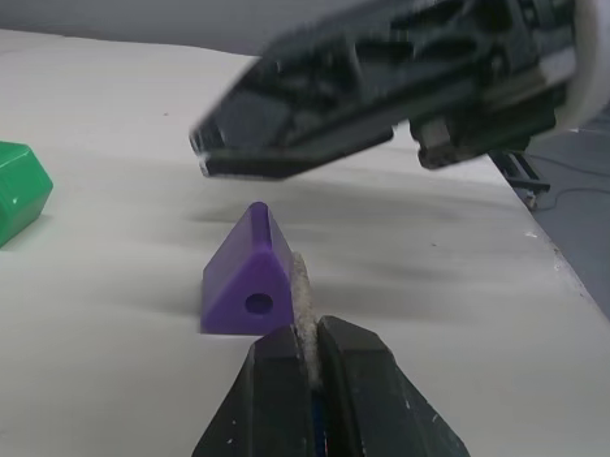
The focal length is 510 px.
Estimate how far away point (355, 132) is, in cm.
12.6
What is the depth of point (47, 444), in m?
0.110
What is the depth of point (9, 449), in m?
0.109
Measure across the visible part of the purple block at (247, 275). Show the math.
Actual size ≈ 3.8 cm
Edge pixels: (247, 208), (247, 335)
Apparent size = 335 - 208 = 127 px
